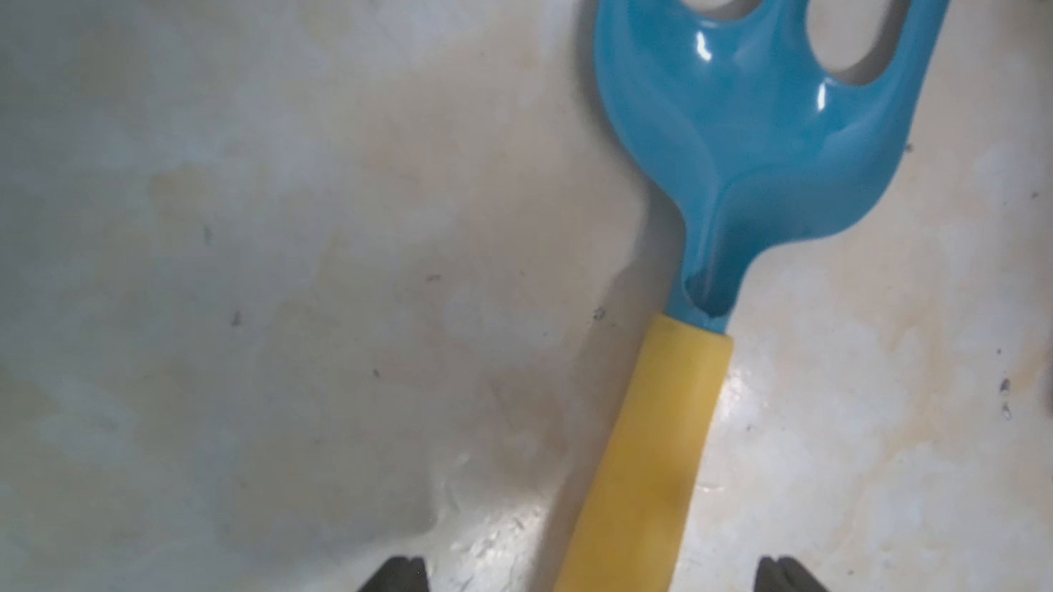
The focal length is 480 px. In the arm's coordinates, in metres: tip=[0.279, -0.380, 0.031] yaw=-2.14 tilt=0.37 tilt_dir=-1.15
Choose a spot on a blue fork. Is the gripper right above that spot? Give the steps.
Blue fork: at (752, 127)
Spot straight below the gripper: (562, 521)
Offset right in the picture: about 0.037 m
Offset up in the picture: about 0.079 m
Picture right, in the arm's axes = (cos(yaw), sin(yaw)) = (cos(-2.14), sin(-2.14)) = (-0.539, -0.842)
Picture up, in the arm's axes = (-sin(yaw), cos(yaw)) = (0.842, -0.539)
Move = offset right * picture right + offset up * picture up = 0.037 * (-0.539, -0.842) + 0.079 * (0.842, -0.539) = (0.047, -0.074) m
Goal = tip + move = (0.279, -0.380) + (0.047, -0.074) = (0.326, -0.454) m
Distance to move = sqrt(0.047^2 + (-0.074)^2) = 0.088 m
Lined up (within 0.02 m)? 0.088 >= 0.02, so no
